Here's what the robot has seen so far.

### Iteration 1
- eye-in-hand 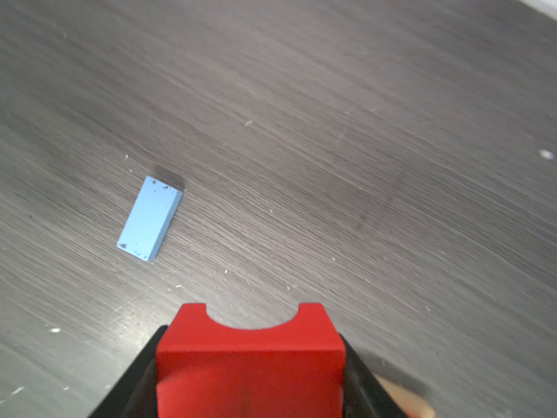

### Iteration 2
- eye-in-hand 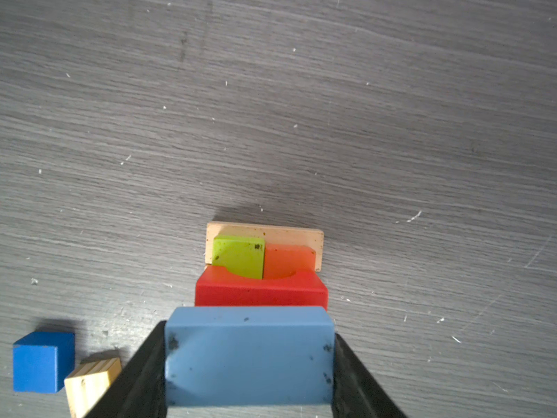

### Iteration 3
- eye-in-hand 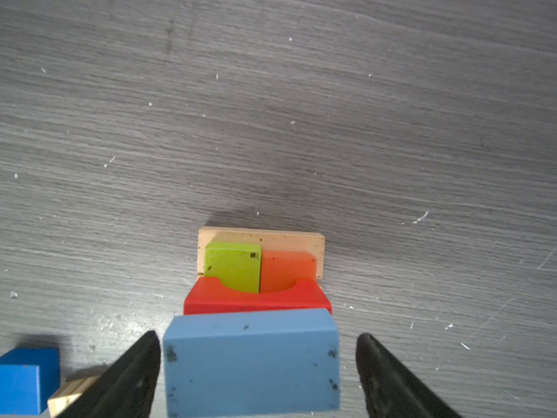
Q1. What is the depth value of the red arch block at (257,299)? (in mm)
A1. 99 millimeters

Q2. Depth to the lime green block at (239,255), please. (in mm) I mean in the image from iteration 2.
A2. 132 millimeters

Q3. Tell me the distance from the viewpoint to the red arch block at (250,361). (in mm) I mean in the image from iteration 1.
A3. 71 millimeters

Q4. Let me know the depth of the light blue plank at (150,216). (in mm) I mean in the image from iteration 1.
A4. 187 millimeters

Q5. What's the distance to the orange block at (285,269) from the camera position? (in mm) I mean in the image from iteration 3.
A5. 124 millimeters

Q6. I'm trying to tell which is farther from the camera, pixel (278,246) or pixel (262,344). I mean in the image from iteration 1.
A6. pixel (278,246)

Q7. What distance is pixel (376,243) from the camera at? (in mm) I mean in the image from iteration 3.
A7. 156 millimeters

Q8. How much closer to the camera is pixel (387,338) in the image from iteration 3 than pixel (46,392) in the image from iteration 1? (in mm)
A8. 27 millimeters

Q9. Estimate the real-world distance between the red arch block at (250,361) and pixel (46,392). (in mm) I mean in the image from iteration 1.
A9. 251 millimeters

